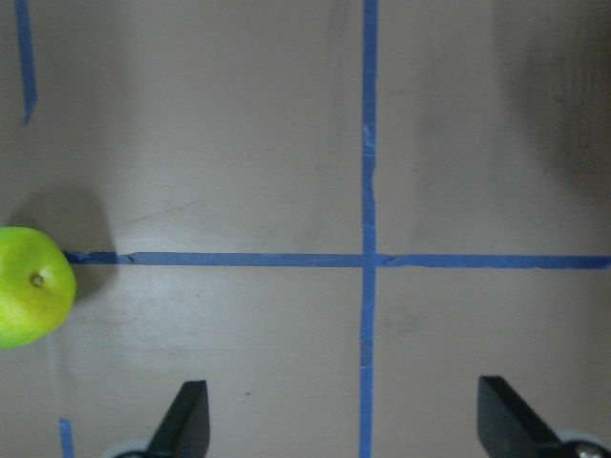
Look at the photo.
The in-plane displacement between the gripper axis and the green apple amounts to 184 mm left and 14 mm up.
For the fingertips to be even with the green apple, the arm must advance 123 mm.
